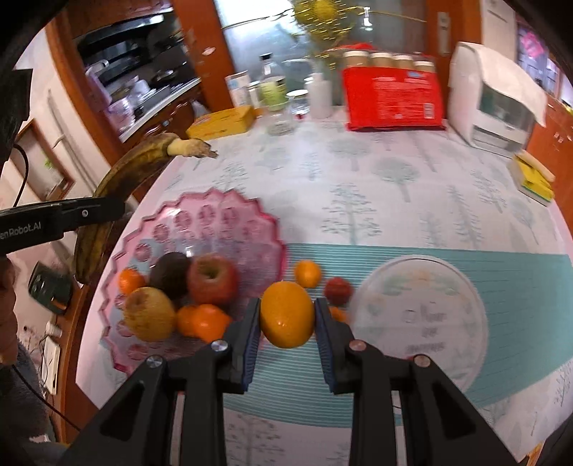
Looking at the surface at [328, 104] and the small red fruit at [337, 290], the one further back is the surface at [328, 104].
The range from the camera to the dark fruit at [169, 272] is 9.9 in.
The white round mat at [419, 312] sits 8.8 in from the camera.
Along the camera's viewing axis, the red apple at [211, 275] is 9.2 in out.
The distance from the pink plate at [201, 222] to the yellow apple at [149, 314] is 6.3 in.
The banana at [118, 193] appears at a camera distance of 5.2 in.
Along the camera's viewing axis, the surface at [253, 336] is 3.6 in out.
